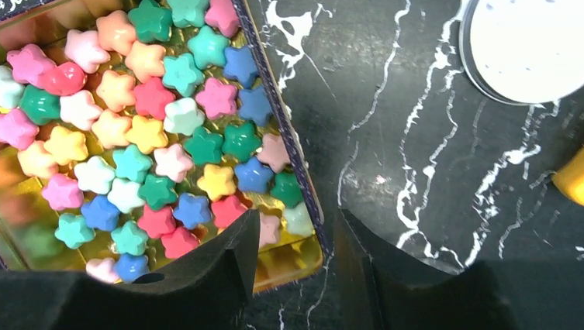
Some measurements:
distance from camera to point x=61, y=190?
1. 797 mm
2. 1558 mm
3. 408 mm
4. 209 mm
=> 4. 209 mm
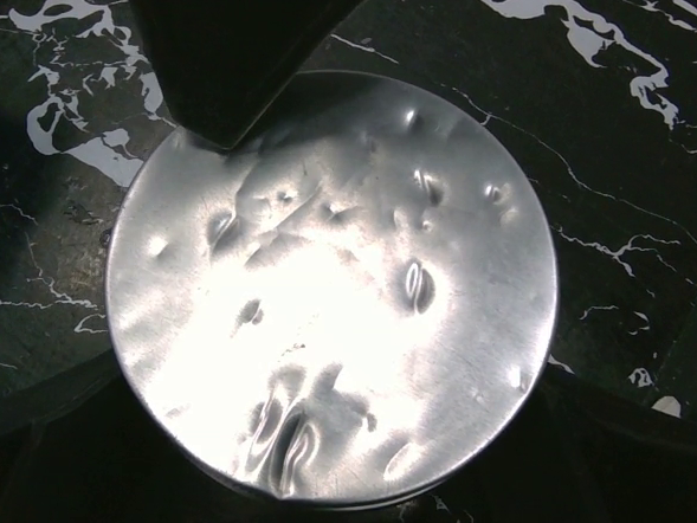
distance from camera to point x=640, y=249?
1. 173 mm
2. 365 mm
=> 1. 173 mm
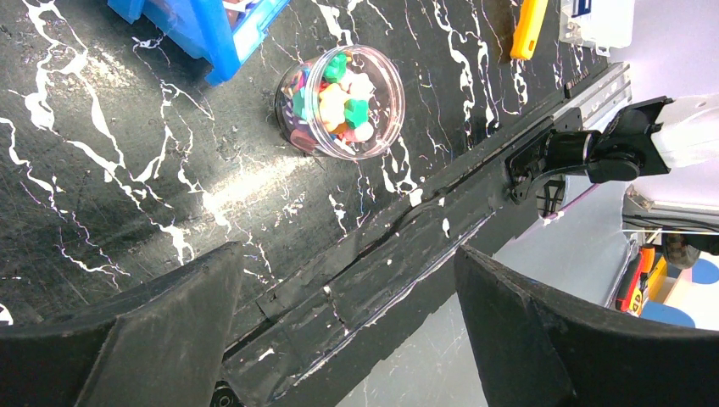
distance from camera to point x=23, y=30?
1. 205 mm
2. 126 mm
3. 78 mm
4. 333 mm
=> 1. 205 mm
